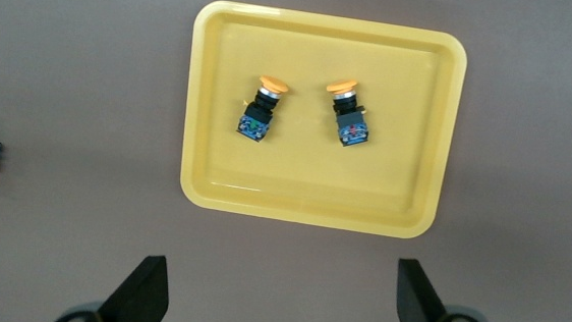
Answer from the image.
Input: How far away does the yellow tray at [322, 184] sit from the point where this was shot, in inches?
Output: 20.9 in from the camera.
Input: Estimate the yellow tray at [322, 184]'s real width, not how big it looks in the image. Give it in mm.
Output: 333 mm
